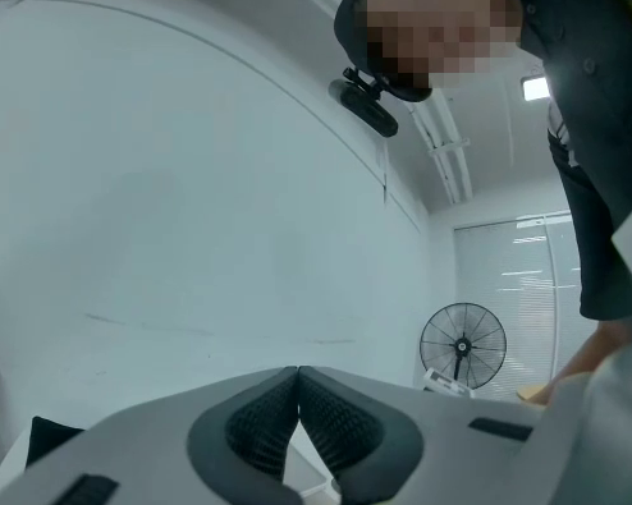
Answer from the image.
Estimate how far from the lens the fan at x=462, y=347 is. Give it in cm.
I'd say 148.2 centimeters.
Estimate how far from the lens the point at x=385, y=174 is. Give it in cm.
I'd say 148.4 centimeters.
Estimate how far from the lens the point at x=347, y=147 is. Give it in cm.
I'd say 111.6 centimeters.
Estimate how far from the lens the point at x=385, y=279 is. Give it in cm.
I'd say 119.5 centimeters.
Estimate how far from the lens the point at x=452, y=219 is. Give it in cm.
I'd say 217.8 centimeters.
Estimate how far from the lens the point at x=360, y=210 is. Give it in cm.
I'd say 108.7 centimeters.
